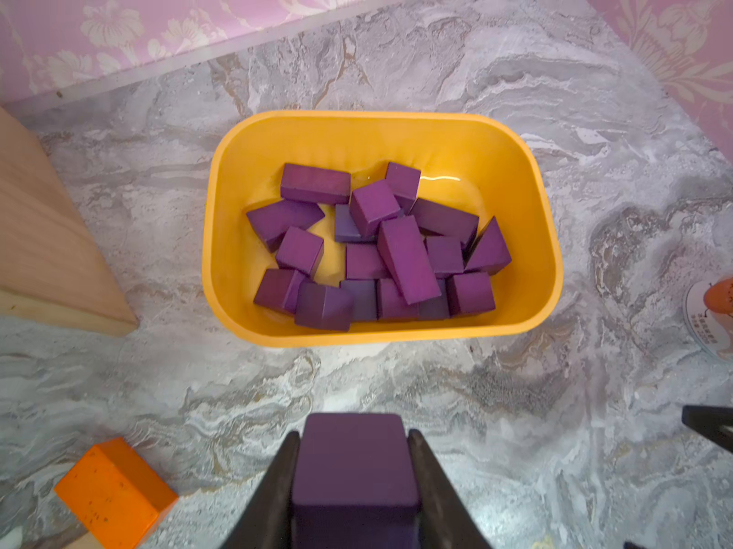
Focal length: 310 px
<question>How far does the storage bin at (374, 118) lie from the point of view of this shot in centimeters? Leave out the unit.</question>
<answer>23.9</answer>
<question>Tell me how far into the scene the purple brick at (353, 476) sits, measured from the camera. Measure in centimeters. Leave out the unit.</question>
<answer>7.6</answer>
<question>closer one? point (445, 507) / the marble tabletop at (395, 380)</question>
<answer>point (445, 507)</answer>
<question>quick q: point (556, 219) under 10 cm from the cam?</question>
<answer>no</answer>
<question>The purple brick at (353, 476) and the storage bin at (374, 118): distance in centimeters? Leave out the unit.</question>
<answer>22.9</answer>
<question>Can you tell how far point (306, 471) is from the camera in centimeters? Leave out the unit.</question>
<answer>7.7</answer>
